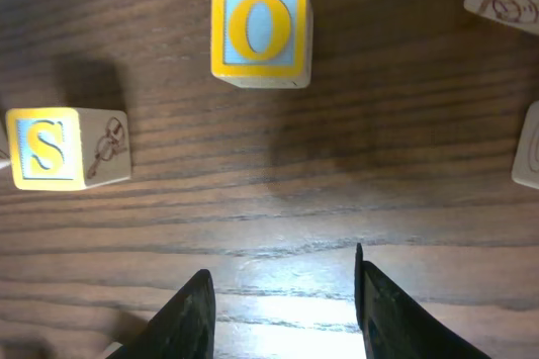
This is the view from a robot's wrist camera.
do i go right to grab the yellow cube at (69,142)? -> No.
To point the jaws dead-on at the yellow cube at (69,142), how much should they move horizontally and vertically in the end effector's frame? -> Left: 7.5 cm; up: 3.3 cm.
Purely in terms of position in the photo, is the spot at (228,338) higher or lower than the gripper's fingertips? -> Lower.
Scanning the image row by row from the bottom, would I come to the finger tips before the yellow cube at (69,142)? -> Yes.
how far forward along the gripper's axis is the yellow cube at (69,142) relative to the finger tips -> Around 3.9 cm.
